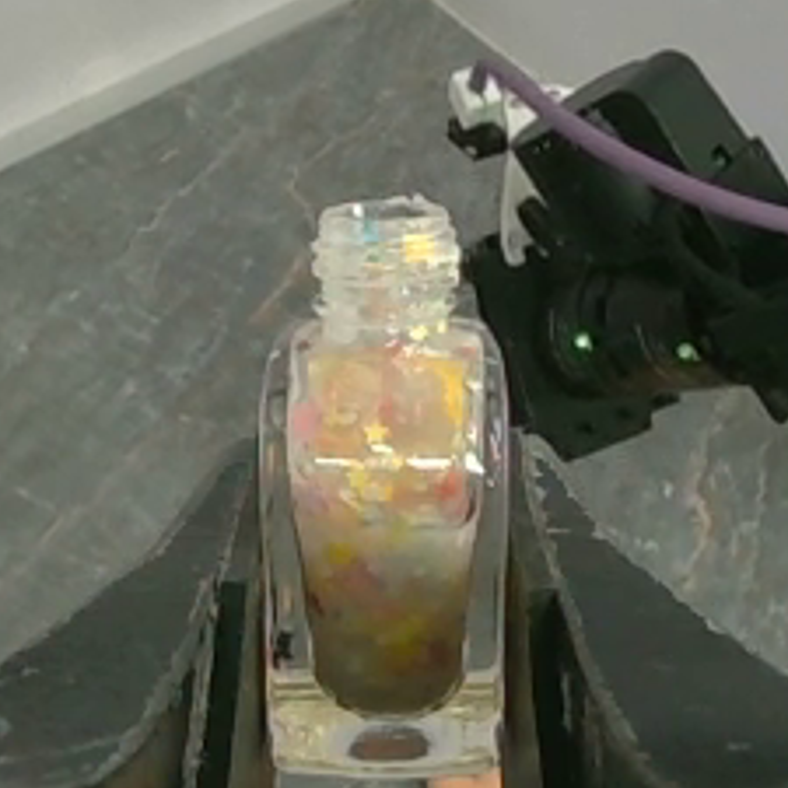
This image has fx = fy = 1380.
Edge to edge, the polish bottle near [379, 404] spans 2.0 cm.
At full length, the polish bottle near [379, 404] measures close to 4.9 cm.
